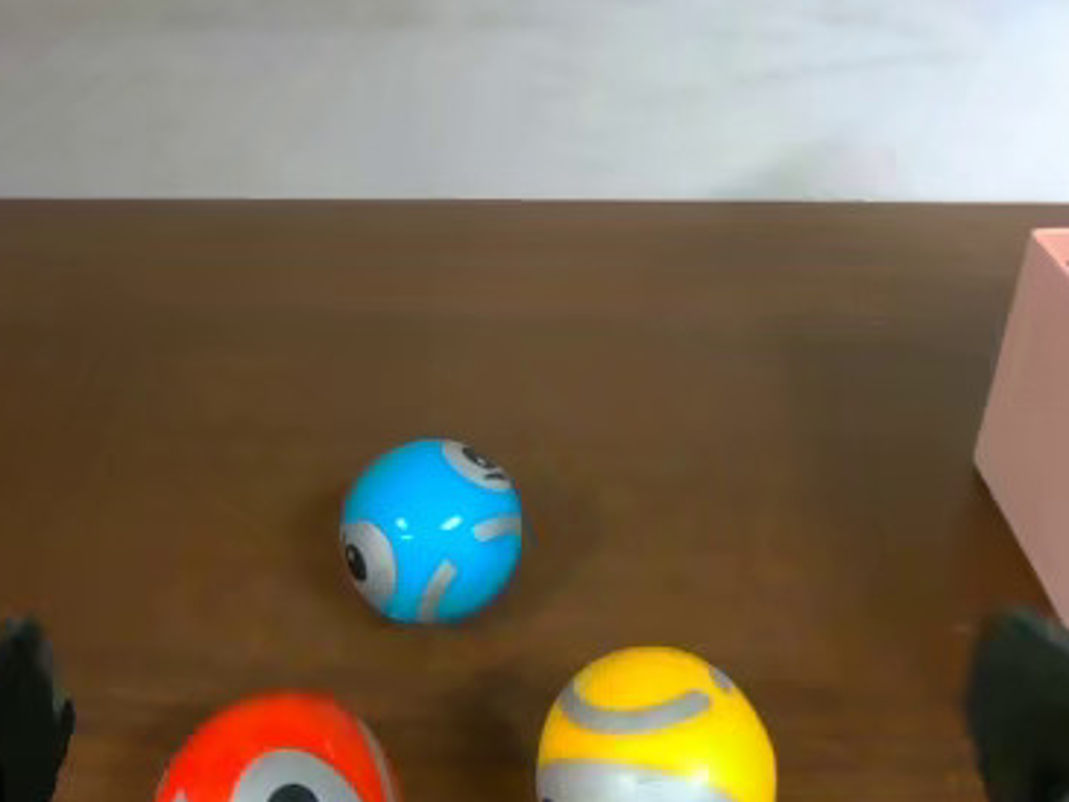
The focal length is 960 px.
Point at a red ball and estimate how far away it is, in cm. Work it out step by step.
Pixel: (276, 782)
Edges: (168, 772), (388, 772)
Span in pixels = 388 - 168 = 220 px
Physical span: about 5.0 cm
Distance from the camera = focal length * physical span / span in pixels = 960 * 5.0 / 220 = 21.8 cm
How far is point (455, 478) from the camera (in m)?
0.301
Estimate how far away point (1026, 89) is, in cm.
56.8
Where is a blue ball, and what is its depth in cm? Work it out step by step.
Pixel: (434, 504)
Edges: (433, 440), (433, 621)
Span in pixels = 621 - 440 = 181 px
Physical span: about 5.7 cm
Distance from the camera = focal length * physical span / span in pixels = 960 * 5.7 / 181 = 30.2 cm
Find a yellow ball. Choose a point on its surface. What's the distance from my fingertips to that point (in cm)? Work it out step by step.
Where the fingertips would meet: at (513, 664), depth: about 9.5 cm
Yellow ball: at (654, 765), depth: about 21.4 cm
Forward = object depth - fingertip depth = 21.4 - 9.5 = 11.9 cm
Right of the fingertips: about 3.0 cm
Down from the fingertips: about 6.5 cm
Distance = sqrt(forward^2 + right^2 + down^2) = sqrt(11.9^2 + 3.0^2 + 6.5^2) = 13.9 cm
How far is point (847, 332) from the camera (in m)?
0.475
